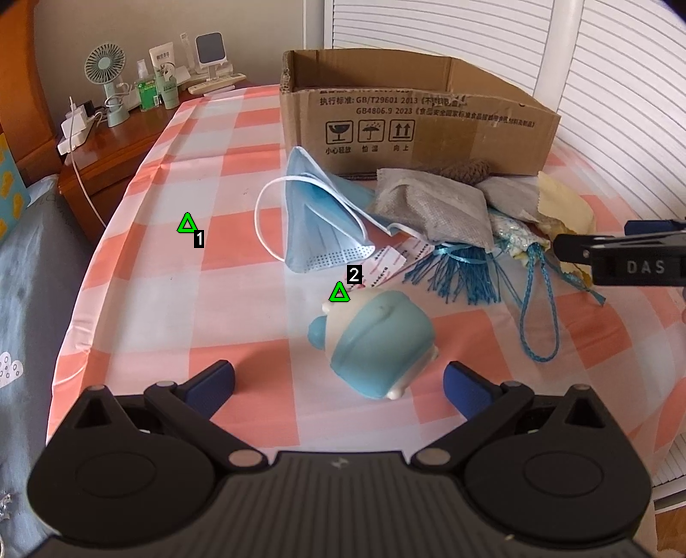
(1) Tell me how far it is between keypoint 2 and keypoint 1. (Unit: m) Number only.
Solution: 0.134
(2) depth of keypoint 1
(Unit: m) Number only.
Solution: 0.222
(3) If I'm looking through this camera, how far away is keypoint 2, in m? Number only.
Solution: 0.182
